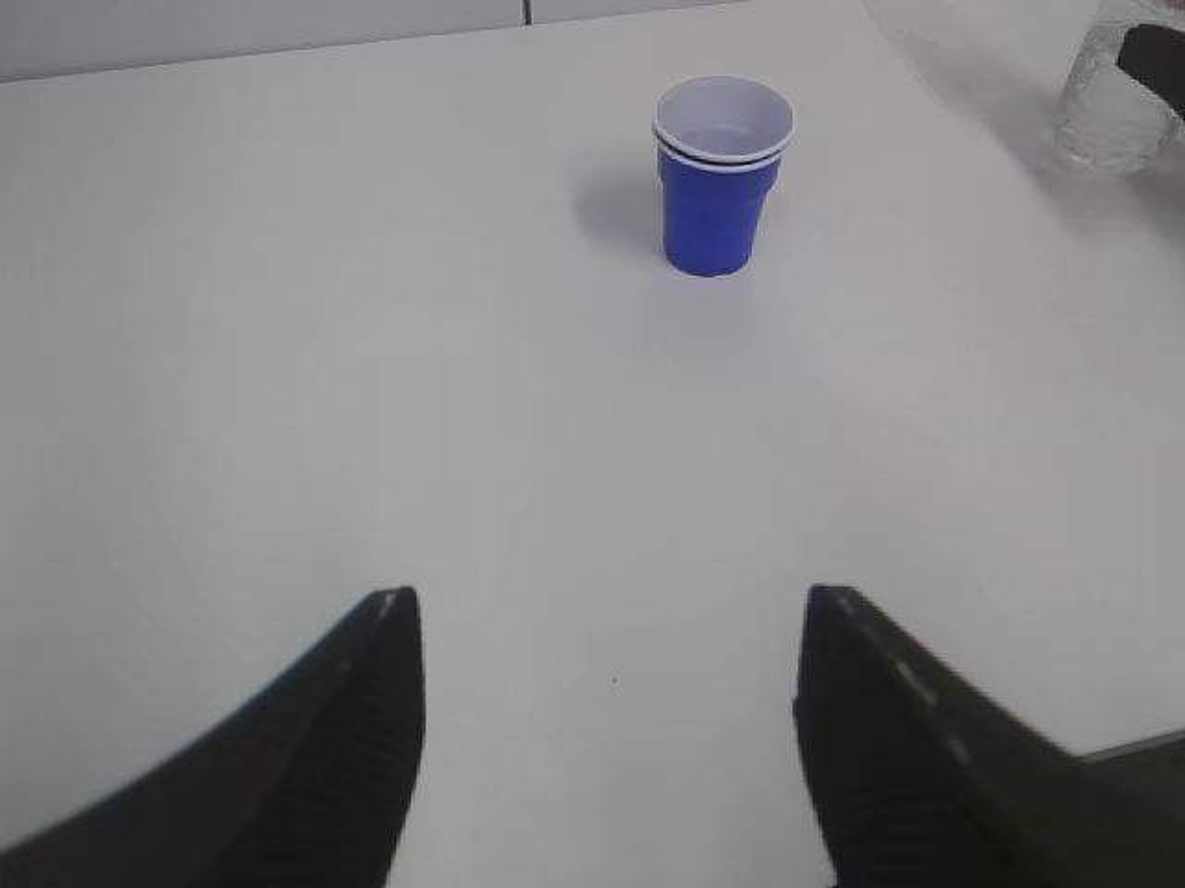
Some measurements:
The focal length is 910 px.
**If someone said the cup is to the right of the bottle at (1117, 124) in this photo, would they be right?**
No.

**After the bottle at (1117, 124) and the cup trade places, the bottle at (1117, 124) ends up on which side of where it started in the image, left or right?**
Left.

